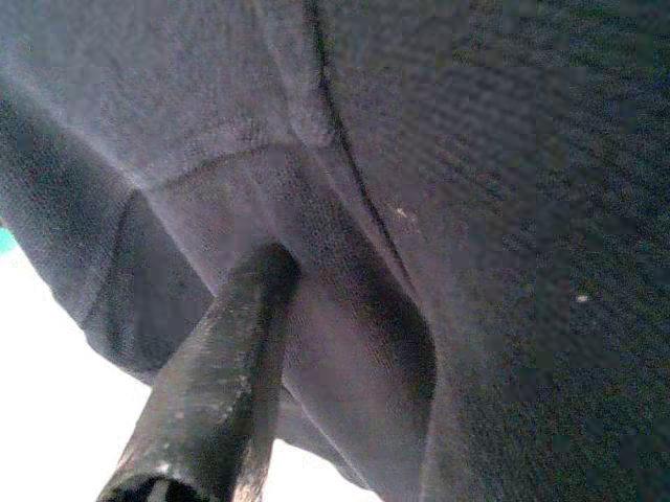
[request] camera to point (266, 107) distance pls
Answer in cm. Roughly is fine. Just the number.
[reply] 7
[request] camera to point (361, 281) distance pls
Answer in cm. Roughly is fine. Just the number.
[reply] 9
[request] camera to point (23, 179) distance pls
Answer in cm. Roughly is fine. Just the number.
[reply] 11
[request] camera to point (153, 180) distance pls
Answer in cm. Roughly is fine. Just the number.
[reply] 10
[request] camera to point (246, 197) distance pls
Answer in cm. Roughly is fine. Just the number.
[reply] 9
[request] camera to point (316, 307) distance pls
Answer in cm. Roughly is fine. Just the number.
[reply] 11
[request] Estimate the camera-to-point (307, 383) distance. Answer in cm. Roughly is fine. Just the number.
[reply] 13
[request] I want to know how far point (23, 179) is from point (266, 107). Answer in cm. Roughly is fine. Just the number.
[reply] 8
